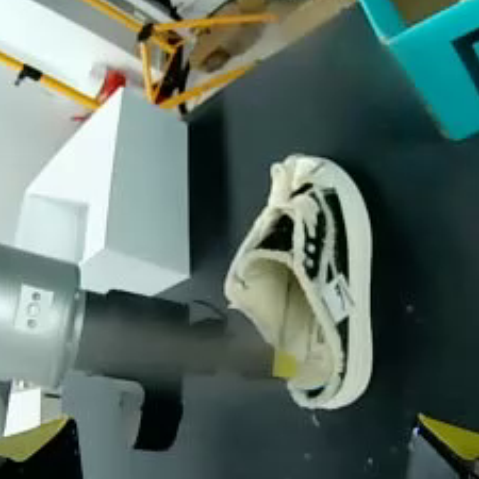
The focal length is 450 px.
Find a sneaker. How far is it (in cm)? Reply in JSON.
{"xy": [299, 275], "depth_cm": 37.9}
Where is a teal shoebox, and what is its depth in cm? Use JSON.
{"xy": [473, 45], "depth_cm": 28.7}
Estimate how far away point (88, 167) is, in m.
0.792
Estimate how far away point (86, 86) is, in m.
2.185
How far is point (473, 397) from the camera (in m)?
0.329
